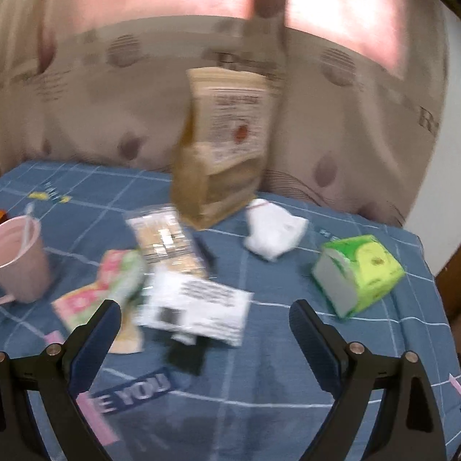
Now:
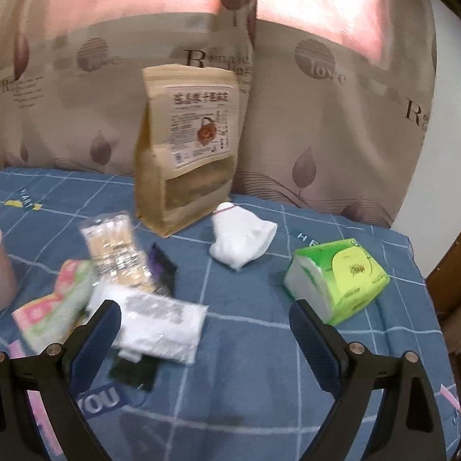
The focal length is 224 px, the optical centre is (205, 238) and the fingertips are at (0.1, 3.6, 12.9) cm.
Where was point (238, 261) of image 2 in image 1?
[273, 253]
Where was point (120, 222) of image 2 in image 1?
[168, 214]
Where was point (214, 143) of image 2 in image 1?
[247, 143]
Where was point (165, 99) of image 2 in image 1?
[208, 100]
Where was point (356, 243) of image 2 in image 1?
[375, 239]
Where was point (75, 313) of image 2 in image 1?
[124, 301]
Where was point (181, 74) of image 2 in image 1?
[223, 77]
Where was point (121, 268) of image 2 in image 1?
[171, 257]
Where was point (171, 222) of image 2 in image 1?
[207, 216]
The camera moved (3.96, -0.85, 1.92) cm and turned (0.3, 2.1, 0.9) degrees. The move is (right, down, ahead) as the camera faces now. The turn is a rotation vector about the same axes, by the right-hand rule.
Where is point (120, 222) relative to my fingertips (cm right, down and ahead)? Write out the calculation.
In image 1: (168, 214)
Lens distortion: too large to triangulate
Depth by eye ≈ 23.1 cm
Right of the camera ≈ -9.2 cm
Down from the camera ≈ -1.7 cm
From the fingertips = (right, down, depth) − fingertips = (-9.2, -1.7, 23.1) − (0.1, 3.6, 12.9) = (-9.3, -5.3, 10.2) cm
Would closing now pinch that exact spot? no
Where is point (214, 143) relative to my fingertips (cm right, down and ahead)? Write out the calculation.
In image 1: (247, 143)
Lens distortion: too large to triangulate
Depth by eye ≈ 31.8 cm
Right of the camera ≈ 1.3 cm
Down from the camera ≈ -14.4 cm
From the fingertips = (right, down, depth) − fingertips = (1.3, -14.4, 31.8) − (0.1, 3.6, 12.9) = (1.2, -18.0, 18.9) cm
Would closing now pinch that exact spot? no
